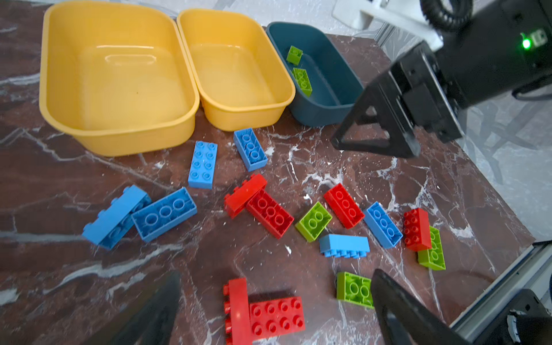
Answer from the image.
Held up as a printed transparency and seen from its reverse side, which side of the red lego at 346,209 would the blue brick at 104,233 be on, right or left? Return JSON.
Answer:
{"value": "right"}
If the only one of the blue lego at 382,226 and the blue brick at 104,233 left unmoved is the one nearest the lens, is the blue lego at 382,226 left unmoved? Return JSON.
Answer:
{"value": "no"}
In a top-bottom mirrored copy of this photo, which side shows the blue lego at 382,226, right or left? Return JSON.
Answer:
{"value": "right"}
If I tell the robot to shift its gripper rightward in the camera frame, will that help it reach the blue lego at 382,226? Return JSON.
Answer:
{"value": "yes"}
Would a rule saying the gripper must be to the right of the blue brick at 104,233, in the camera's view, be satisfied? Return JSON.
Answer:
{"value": "yes"}
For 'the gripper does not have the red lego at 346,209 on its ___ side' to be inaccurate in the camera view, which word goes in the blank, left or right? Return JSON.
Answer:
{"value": "right"}
